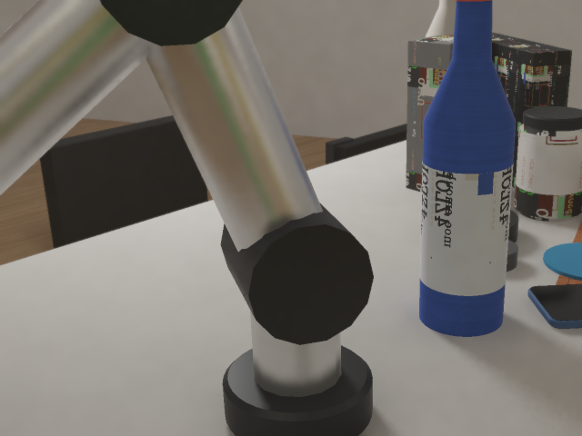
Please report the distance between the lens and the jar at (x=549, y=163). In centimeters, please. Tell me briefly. Looks like 90.2 centimetres.
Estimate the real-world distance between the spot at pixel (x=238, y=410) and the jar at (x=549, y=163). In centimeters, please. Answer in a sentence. My estimate is 54.2 centimetres.
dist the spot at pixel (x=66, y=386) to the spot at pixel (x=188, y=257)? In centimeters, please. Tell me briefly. Estimated: 27.1 centimetres.
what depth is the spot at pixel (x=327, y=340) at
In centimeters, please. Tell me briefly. Depth: 52.8 centimetres.
